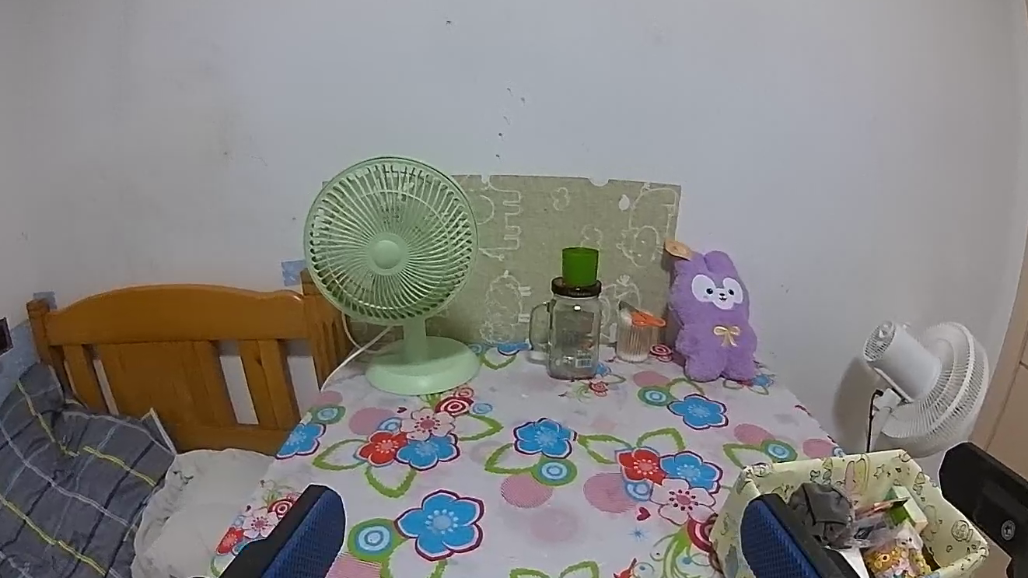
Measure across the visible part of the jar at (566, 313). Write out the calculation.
True span ≈ 19.0 cm
Endpoints: (561, 379), (573, 247)
Apparent span = √((573 − 561)² + (379 − 247)²) = 133 px
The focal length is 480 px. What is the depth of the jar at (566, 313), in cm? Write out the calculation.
Depth = focal length × true span ÷ apparent span = 480 × 19.0 ÷ 133 = 68.6 cm
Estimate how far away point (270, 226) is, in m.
0.714
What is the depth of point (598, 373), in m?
0.722
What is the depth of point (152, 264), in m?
0.711
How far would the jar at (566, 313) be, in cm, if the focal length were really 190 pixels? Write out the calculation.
Depth = focal length × true span ÷ apparent span = 190 × 19.0 ÷ 133 = 27.1 cm
